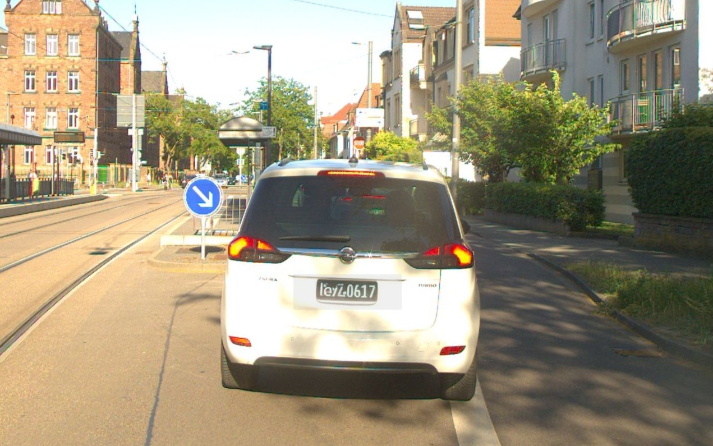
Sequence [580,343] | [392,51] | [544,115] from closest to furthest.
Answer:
[580,343]
[544,115]
[392,51]

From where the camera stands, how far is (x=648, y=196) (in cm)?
1907

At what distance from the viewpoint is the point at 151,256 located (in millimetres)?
16582

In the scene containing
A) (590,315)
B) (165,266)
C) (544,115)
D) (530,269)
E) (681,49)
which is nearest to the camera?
(590,315)

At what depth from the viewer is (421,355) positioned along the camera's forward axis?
5800 mm

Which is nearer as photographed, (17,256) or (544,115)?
(17,256)

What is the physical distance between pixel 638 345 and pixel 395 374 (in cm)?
326

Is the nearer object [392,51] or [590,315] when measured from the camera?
[590,315]

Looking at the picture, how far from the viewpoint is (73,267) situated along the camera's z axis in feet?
48.9

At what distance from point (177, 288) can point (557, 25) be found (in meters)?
27.7

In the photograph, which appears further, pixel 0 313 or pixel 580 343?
pixel 0 313

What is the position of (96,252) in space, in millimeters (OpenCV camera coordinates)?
(-5073, 562, 17529)

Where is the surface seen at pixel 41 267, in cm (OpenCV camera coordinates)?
(-520, 71, 1476)

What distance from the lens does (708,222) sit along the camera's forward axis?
16.8 meters

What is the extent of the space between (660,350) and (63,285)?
25.6 ft

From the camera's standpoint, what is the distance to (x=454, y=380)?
625 centimetres

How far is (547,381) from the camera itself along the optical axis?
7404 mm

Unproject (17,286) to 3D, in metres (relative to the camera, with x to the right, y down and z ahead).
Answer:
(-4.67, 0.83, 12.32)

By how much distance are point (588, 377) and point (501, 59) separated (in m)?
44.1

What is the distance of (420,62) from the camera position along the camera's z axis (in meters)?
63.7

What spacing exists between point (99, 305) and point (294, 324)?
17.5 ft

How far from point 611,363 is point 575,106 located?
2264 centimetres

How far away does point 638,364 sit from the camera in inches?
318
